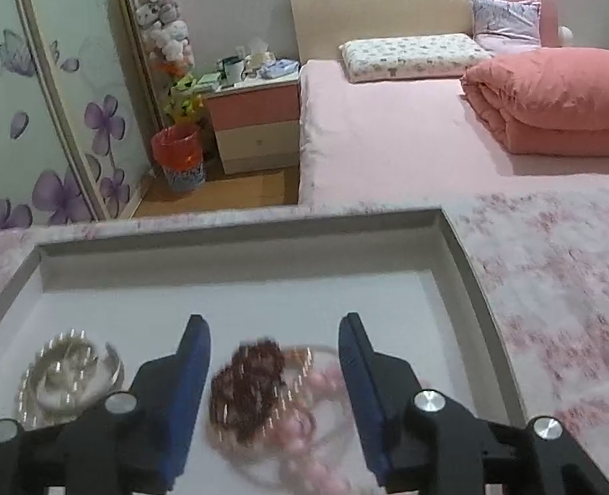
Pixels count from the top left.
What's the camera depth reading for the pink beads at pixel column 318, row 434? approximately 178 mm
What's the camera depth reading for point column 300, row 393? approximately 190 mm
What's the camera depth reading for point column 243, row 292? approximately 271 mm
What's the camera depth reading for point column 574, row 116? approximately 863 mm
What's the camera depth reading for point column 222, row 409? approximately 190 mm
